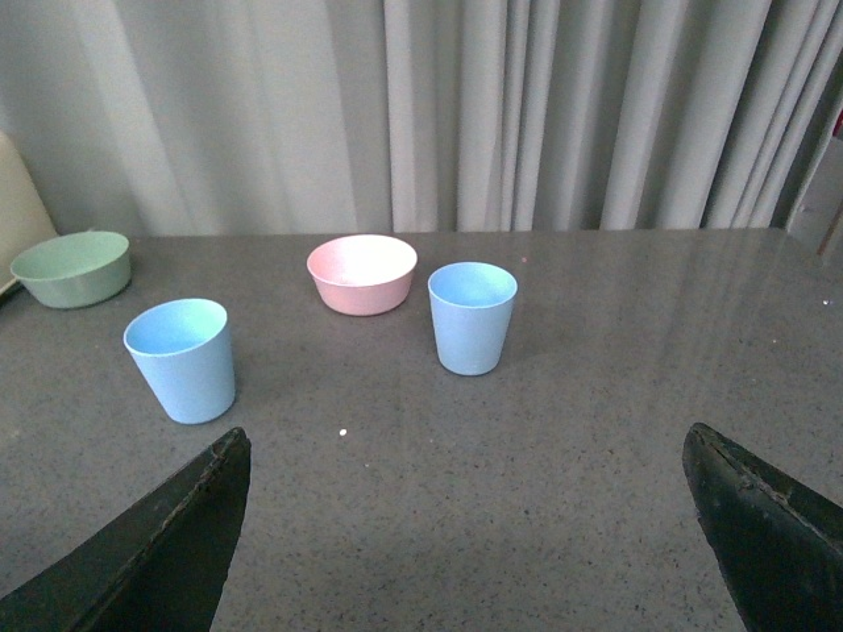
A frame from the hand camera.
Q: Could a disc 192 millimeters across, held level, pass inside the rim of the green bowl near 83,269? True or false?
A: False
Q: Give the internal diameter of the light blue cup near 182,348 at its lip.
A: Approx. 67 millimeters
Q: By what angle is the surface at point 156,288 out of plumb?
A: Approx. 90°
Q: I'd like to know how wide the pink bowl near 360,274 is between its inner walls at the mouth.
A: Approx. 117 millimeters
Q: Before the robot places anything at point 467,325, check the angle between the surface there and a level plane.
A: Approx. 81°
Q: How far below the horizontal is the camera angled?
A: Approx. 33°
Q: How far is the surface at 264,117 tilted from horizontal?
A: Approx. 85°
